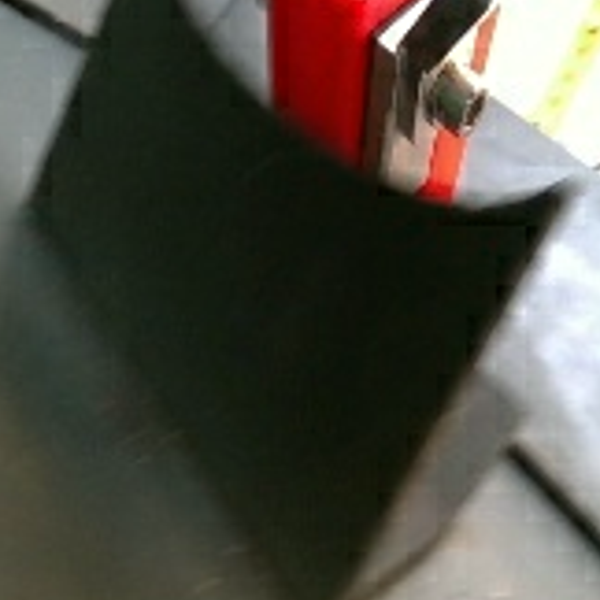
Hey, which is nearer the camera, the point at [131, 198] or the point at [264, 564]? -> the point at [264, 564]
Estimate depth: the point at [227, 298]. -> 12.5 cm
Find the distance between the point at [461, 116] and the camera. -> 10.5 cm
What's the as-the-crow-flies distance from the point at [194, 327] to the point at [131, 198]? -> 3.2 cm
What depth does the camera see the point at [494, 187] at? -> 40.2 cm
